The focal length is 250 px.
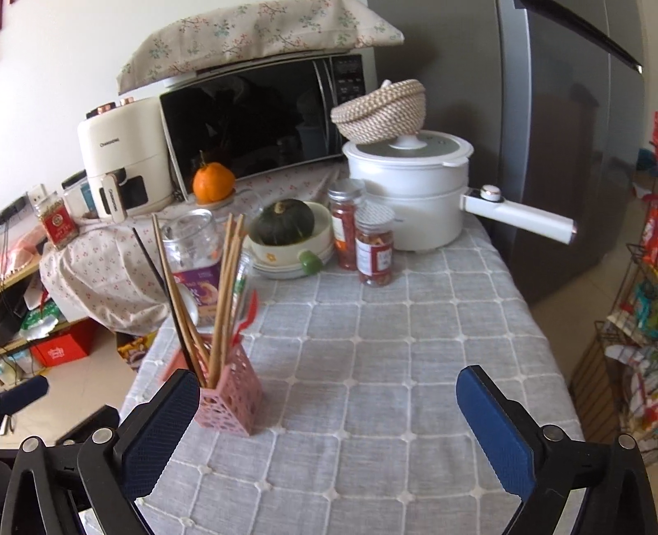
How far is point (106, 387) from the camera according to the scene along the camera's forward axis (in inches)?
27.95

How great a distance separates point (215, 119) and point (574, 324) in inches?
43.12

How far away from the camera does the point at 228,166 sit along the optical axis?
61.3 centimetres

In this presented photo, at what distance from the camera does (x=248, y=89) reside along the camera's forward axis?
0.53 m

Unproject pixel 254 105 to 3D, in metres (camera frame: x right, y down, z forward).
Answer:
(-0.161, -0.363, 0.552)

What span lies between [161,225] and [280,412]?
533mm

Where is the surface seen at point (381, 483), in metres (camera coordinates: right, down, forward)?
(0.050, 0.205, 0.245)

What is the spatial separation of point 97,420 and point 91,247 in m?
0.68

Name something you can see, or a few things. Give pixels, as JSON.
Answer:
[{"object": "red spoon", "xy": [253, 306]}]

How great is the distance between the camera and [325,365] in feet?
1.24

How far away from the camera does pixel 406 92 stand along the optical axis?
1.360 ft

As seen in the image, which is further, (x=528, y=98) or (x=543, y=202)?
(x=543, y=202)

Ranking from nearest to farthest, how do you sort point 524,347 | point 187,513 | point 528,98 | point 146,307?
point 187,513 < point 524,347 < point 528,98 < point 146,307

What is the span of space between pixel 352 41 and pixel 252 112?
26.8 cm

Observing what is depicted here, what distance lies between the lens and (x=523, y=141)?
447 mm

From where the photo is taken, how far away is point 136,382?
373 mm

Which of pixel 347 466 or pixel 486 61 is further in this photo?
pixel 486 61

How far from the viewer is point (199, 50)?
16.62 inches
